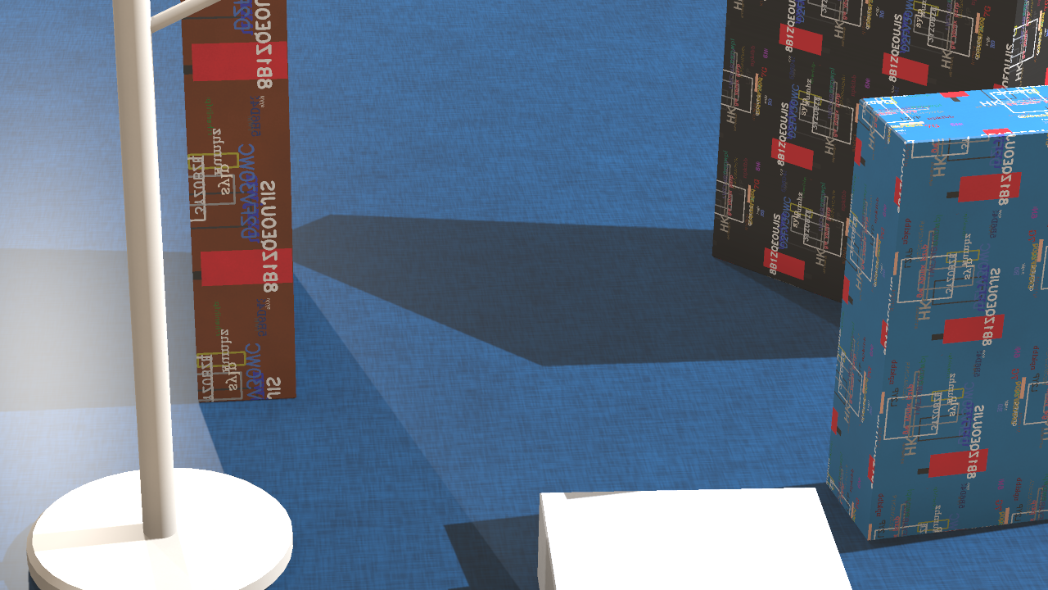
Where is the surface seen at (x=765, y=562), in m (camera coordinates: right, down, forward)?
(0.111, 0.122, 1.073)

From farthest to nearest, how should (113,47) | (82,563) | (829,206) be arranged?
(113,47)
(829,206)
(82,563)

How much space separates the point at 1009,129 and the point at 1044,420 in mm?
161

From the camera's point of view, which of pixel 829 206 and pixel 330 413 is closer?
pixel 330 413

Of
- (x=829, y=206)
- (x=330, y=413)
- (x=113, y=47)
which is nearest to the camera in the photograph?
(x=330, y=413)

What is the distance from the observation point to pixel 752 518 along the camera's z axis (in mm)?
1109

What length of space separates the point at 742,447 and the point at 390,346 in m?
0.226

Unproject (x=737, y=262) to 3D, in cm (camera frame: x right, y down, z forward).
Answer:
(13.4, -2.0, 147.9)

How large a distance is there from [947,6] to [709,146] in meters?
0.367

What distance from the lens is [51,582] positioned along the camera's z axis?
1.113 m

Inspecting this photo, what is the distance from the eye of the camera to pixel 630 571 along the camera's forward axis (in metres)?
1.064

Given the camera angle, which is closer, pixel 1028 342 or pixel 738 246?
pixel 1028 342

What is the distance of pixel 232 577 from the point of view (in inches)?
43.93

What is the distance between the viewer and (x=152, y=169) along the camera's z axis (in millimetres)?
1065

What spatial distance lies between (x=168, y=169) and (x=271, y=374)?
347mm

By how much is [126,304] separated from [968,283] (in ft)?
1.750

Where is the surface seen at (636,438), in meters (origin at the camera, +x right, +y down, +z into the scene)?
(0.061, 0.078, 1.275)

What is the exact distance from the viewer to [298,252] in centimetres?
148.5

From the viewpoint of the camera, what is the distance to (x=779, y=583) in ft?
3.469

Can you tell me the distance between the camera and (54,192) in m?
1.563

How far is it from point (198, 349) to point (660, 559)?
1.096ft

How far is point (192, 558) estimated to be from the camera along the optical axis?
3.708ft
